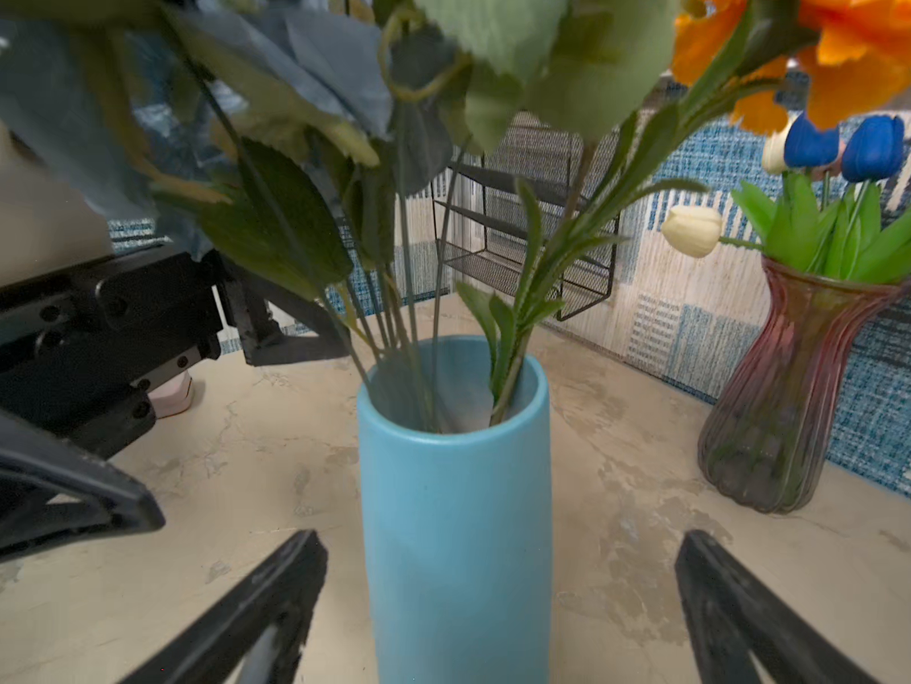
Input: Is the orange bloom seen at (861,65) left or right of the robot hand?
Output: Should be right.
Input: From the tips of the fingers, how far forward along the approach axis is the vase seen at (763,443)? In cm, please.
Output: 20.7 cm or so.
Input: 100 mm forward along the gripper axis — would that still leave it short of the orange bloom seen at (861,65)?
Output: No
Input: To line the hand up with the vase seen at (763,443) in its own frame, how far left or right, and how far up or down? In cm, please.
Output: It's 24.1 cm right and 15.0 cm down.
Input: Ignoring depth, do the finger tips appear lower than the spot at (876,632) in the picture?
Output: No.
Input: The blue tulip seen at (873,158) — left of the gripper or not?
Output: No
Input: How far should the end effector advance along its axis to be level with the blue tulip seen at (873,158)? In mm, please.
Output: Something like 250 mm.
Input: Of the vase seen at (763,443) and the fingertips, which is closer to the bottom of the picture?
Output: The fingertips are closer to the bottom edge than the vase seen at (763,443).
